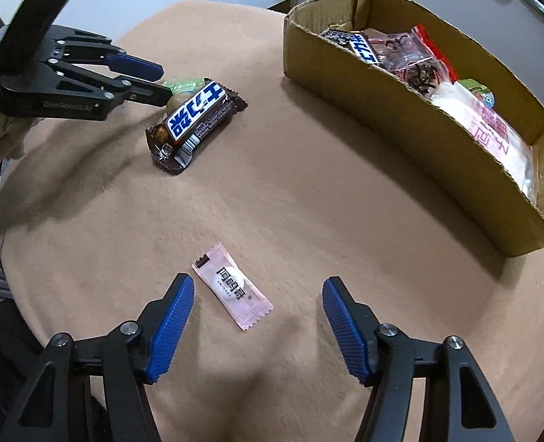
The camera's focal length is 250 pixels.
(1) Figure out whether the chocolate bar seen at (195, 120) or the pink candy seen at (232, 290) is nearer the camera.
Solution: the pink candy
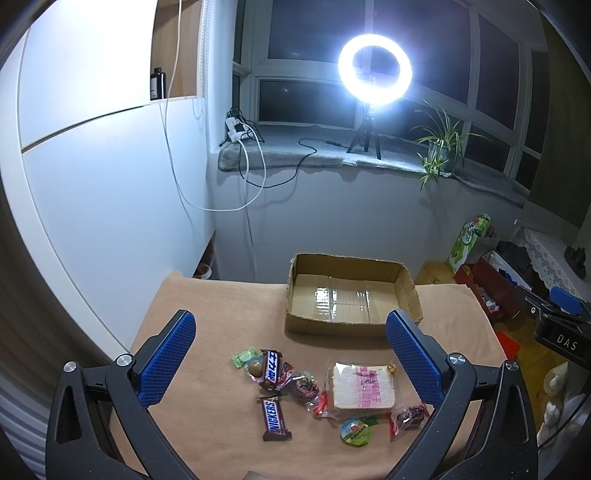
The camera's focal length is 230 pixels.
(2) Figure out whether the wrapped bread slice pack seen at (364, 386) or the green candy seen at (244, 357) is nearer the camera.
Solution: the wrapped bread slice pack
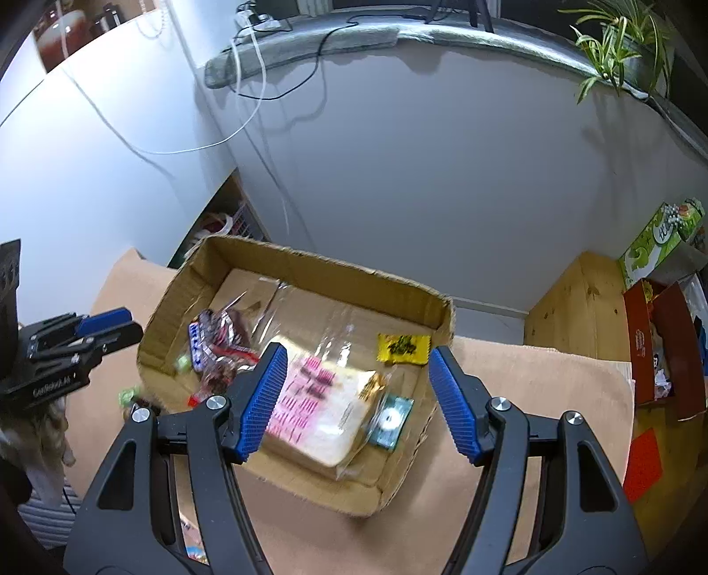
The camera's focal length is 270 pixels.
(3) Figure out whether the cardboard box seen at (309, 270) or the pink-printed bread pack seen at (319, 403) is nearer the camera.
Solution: the pink-printed bread pack
